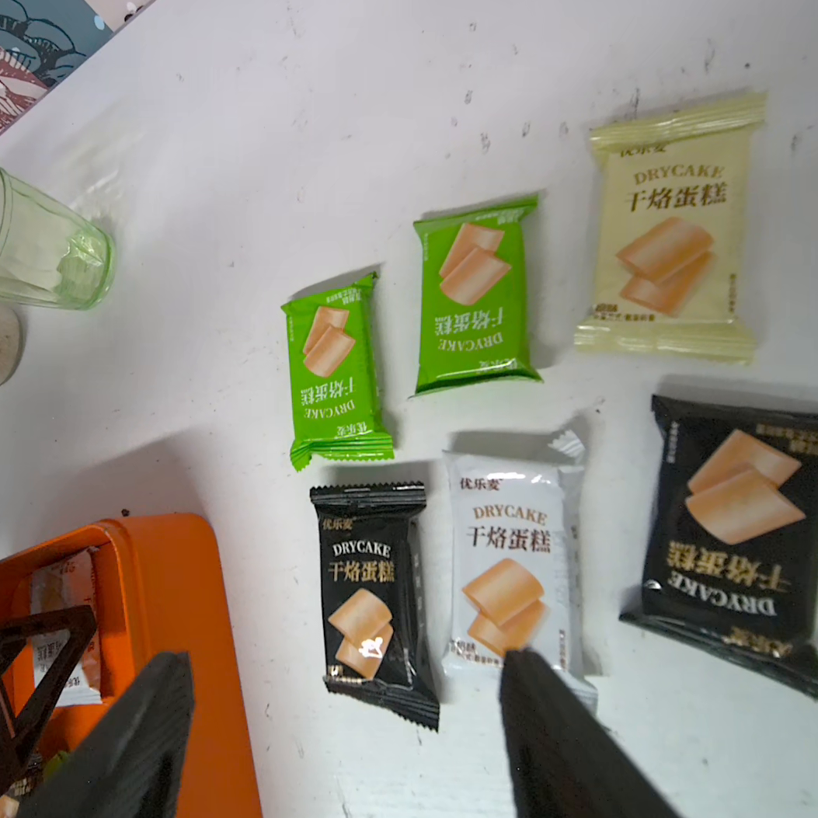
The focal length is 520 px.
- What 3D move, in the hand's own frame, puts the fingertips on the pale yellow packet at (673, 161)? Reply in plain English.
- 0.119 m right, 0.069 m up and 0.140 m forward in the gripper frame.
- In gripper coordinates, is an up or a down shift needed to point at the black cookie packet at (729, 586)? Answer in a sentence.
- For pointing at the black cookie packet at (729, 586), the required vertical shift in gripper coordinates is down.
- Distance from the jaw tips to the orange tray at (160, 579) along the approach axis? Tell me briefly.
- Approx. 0.115 m.
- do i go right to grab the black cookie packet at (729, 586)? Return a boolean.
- True
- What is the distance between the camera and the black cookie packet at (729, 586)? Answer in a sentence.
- The depth is 0.163 m.
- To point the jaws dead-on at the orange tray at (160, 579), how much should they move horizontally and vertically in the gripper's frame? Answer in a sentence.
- The alignment correction needed for the orange tray at (160, 579) in the gripper's own frame is 0.084 m left and 0.098 m down.
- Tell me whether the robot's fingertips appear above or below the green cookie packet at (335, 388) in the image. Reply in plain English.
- The robot's fingertips appear below the green cookie packet at (335, 388) in the image.
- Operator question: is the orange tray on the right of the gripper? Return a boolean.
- False
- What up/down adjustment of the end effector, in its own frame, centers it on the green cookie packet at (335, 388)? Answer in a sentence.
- In gripper coordinates, the vertical correction needed to align with the green cookie packet at (335, 388) is 0.024 m down.
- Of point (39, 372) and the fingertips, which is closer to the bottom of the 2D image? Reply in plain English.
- The fingertips are closer to the bottom edge than point (39, 372).
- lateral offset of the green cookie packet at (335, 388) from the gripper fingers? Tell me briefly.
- Roughly 0.003 m left for the green cookie packet at (335, 388).
